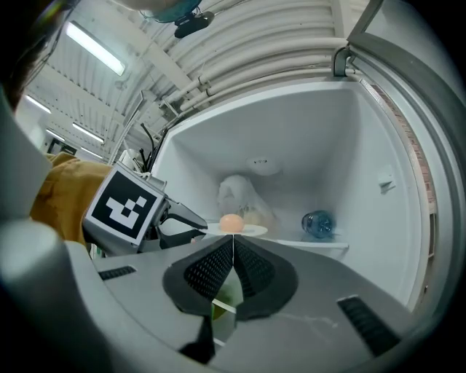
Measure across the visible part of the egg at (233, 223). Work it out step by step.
Actual span ≈ 5.2 cm
Opposite edges: (220, 223), (244, 223)
Apparent span = 244 - 220 = 24 px
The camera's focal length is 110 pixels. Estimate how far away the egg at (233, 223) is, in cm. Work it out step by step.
Depth = focal length × actual span / apparent span = 110 × 5.2 / 24 = 23.8 cm
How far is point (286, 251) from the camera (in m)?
0.069
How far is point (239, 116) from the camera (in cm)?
19.4
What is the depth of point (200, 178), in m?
0.383
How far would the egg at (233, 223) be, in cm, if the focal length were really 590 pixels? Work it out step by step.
Depth = focal length × actual span / apparent span = 590 × 5.2 / 24 = 127.8 cm
